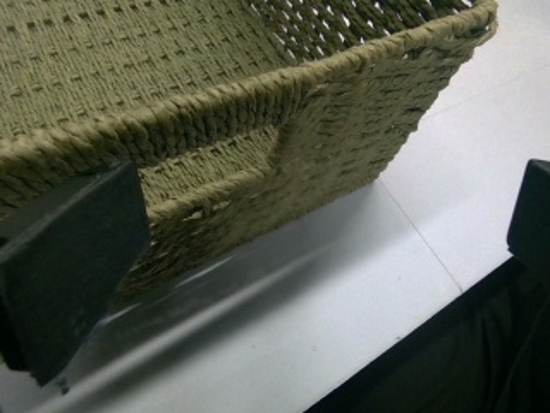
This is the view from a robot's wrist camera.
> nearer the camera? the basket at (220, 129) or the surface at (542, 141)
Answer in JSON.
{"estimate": "basket at (220, 129)"}
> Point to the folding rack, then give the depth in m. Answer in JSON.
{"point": null, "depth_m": null}
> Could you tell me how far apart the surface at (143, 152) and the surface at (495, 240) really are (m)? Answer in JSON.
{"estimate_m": 0.217}
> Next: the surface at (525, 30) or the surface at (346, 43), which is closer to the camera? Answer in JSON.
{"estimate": "surface at (346, 43)"}
